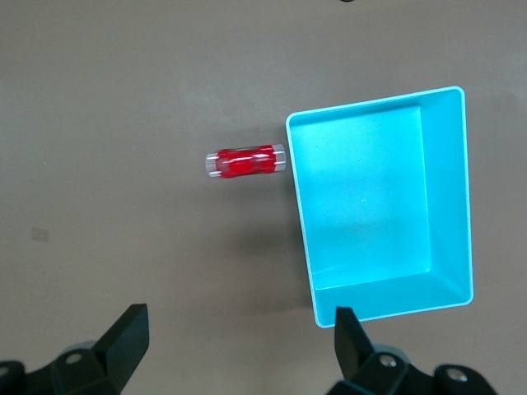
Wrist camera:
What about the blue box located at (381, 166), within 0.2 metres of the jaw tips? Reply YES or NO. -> NO.
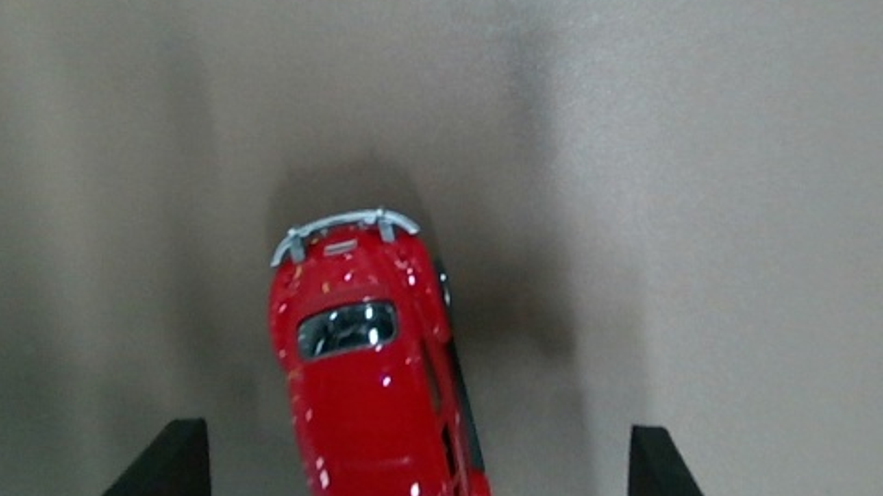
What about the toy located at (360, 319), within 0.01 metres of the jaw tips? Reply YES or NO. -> NO.
